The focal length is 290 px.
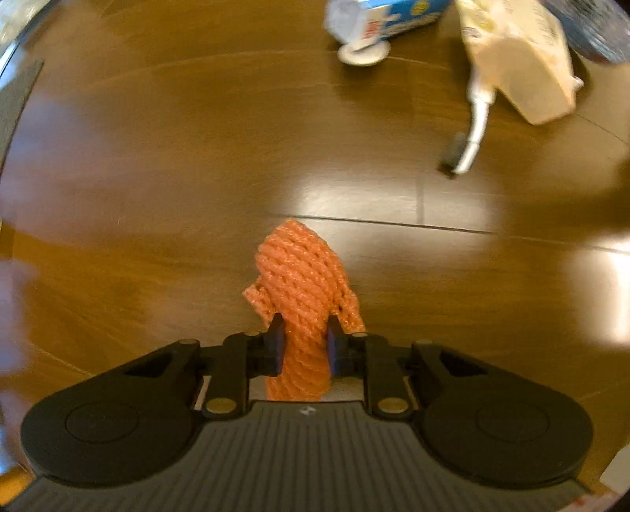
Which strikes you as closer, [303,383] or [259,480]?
[259,480]

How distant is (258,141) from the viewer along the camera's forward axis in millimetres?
201

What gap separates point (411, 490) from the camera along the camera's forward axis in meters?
0.036

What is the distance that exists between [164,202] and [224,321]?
0.325ft

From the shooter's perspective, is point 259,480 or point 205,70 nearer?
point 259,480

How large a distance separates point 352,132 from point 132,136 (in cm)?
18.8

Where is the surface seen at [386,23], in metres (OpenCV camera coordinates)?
(0.058, -0.179, 0.173)

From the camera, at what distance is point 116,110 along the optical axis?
8.54 inches

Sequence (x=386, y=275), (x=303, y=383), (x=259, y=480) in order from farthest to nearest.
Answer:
(x=386, y=275) → (x=303, y=383) → (x=259, y=480)

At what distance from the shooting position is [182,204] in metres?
0.199

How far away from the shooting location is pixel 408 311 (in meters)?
0.181

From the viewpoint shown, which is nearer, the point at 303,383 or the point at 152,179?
the point at 303,383

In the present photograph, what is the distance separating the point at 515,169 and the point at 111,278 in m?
0.333

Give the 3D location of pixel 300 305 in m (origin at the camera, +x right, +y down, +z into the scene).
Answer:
(-0.005, 0.024, 0.131)

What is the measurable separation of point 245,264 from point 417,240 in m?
0.114

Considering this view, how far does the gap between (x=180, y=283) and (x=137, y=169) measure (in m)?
0.105

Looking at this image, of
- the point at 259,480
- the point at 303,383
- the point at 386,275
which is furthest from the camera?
the point at 386,275

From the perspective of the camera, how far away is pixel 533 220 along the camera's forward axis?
0.181m

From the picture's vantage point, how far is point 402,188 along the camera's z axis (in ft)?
0.627

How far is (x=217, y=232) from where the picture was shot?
195 mm

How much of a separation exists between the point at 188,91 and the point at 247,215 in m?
0.131

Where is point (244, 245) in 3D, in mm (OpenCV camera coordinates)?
(-45, -5, 193)

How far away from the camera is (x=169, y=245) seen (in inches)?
7.74
